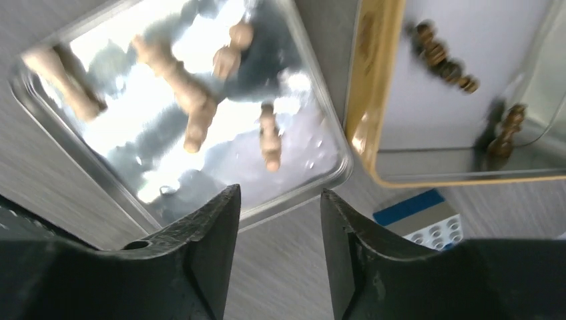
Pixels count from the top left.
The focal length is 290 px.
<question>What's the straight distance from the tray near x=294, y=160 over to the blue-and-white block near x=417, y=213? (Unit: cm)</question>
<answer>~12.3 centimetres</answer>
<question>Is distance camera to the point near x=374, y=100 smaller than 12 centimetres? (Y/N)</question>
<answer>N</answer>
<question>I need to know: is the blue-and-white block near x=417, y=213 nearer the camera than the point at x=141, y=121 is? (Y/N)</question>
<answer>N</answer>
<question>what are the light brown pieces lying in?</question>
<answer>a shiny metal tray</answer>
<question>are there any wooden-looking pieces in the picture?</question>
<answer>yes, there are several turned wooden-looking pieces.</answer>
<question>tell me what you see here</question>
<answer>a gripper's two dark fingers point at a metal tray holding light brown turned pieces, with a yellowish-rimmed container of darker pieces and a small blue and white object nearby.</answer>
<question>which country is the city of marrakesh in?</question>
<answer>morocco</answer>
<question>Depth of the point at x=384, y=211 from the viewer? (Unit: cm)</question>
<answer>27.7 centimetres or so.</answer>
